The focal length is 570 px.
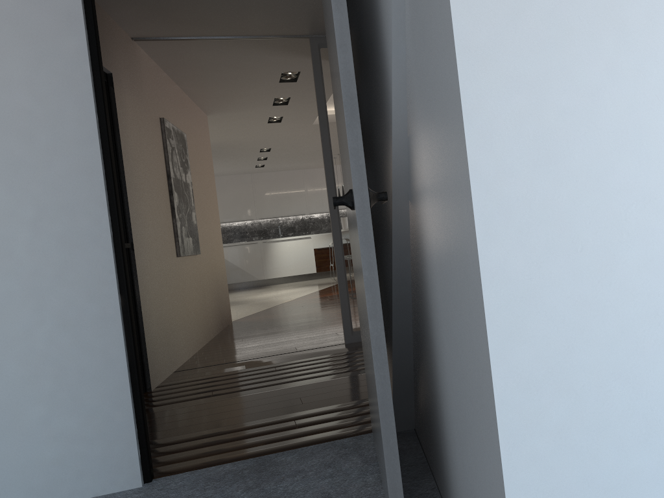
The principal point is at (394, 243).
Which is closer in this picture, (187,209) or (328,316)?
(187,209)

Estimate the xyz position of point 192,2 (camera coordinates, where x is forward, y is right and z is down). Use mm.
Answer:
(3730, -1318, -1576)

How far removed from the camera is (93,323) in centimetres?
214

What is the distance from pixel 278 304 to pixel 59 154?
6.30 meters

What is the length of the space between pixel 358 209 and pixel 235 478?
1.27m

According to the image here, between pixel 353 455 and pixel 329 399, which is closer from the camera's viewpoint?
pixel 353 455

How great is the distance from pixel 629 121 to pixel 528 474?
635 mm

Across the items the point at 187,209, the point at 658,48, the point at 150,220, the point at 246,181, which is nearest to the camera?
the point at 658,48

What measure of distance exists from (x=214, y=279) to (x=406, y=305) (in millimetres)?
4574

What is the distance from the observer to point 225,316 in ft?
21.4

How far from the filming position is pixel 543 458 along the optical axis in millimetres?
980

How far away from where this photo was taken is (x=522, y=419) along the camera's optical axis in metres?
0.97

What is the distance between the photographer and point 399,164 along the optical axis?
169cm

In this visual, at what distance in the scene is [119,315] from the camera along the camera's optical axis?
7.11ft

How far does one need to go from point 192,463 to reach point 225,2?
9.54 ft

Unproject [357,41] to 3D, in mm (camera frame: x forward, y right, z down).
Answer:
(2106, -136, -746)

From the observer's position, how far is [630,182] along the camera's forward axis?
39.2 inches

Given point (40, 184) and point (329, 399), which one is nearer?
point (40, 184)

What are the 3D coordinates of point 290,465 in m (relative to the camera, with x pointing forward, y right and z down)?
(2.22, -0.41, 0.87)

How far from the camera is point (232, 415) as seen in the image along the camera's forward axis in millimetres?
2982

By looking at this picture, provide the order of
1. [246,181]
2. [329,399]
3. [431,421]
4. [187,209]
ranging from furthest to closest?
[246,181] → [187,209] → [329,399] → [431,421]

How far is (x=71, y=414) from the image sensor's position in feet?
6.95

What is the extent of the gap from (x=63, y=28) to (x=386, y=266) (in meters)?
1.50
